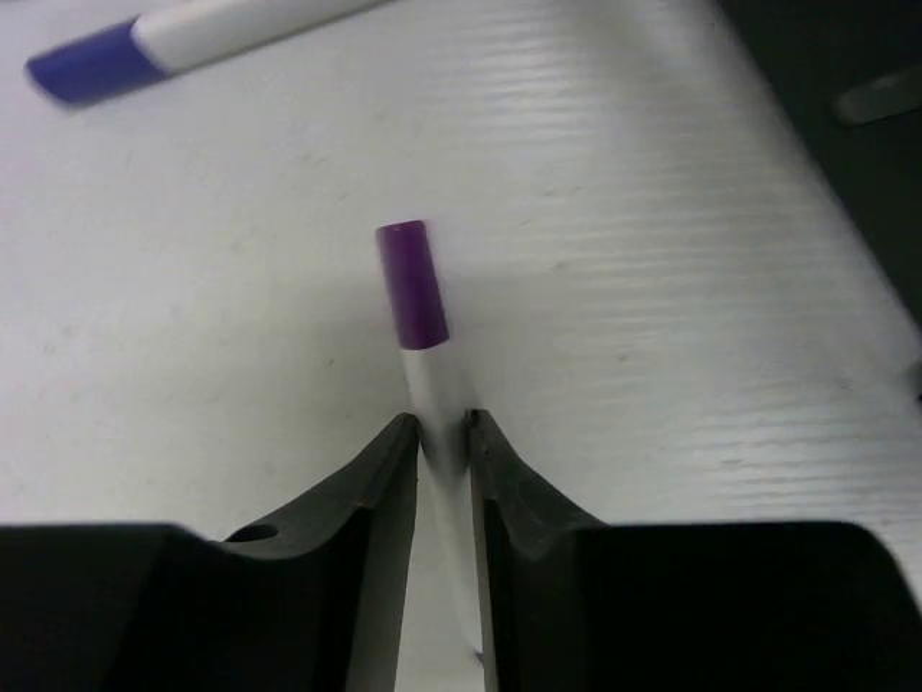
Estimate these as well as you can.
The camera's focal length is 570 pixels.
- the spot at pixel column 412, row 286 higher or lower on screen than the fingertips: higher
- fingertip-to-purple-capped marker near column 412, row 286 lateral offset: 0.7 centimeters to the left
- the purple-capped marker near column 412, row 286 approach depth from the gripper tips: 1.9 centimeters
